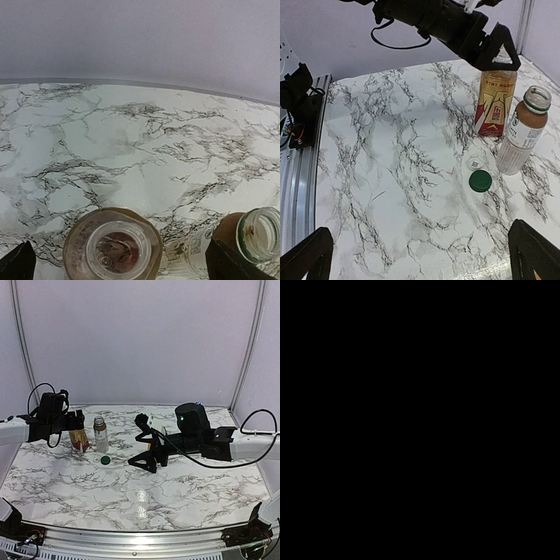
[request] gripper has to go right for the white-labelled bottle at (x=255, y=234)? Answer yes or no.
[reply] Yes
